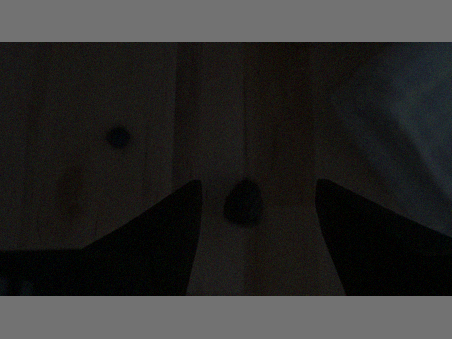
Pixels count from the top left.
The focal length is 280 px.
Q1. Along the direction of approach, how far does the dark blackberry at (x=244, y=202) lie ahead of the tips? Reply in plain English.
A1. 1.5 inches along the approach axis.

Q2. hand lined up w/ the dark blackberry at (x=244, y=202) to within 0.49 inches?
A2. No.

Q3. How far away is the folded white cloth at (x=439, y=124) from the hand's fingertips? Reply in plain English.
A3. roughly 4.3 inches

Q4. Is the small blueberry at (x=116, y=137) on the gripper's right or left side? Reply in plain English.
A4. Left, judging by the image.

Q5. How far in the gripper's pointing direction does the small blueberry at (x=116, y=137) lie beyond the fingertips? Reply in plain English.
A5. Close to 2.6 inches.

